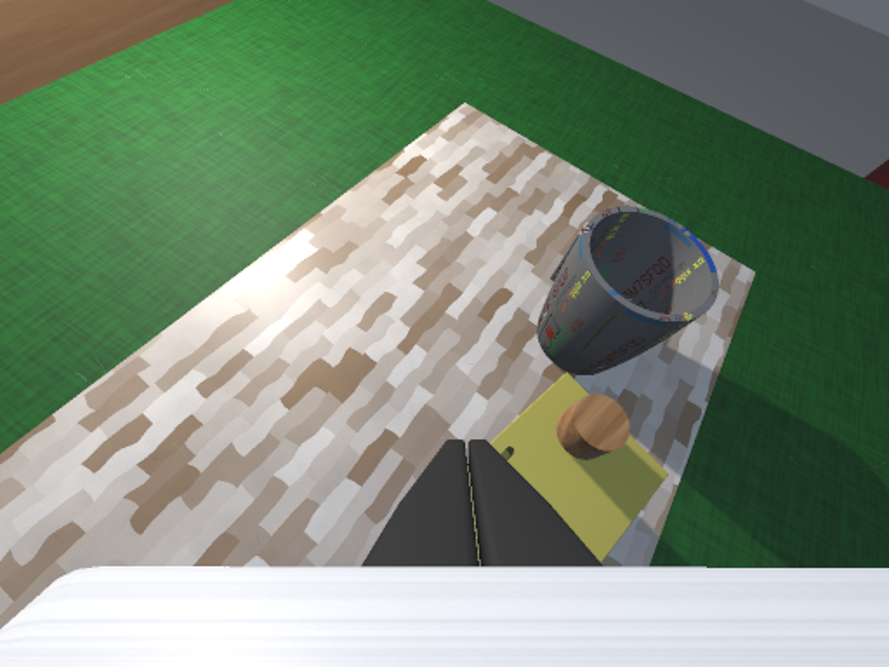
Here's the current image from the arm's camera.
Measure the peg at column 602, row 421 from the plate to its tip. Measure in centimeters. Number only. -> 2.3
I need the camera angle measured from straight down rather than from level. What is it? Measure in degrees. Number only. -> 29
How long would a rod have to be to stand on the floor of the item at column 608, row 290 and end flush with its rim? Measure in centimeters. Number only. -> 9.5
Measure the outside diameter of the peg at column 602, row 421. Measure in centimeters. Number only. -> 2.8
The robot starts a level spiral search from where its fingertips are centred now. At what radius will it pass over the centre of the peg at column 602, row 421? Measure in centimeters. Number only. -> 7.7
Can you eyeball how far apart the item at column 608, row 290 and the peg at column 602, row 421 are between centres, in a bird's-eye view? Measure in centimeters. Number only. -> 10.7
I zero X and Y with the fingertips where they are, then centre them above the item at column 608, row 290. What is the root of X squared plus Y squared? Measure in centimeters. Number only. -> 16.8
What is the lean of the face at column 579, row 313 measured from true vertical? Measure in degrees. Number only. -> 3
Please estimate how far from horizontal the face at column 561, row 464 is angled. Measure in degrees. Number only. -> 0
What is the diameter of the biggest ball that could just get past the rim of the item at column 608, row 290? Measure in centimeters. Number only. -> 7.6
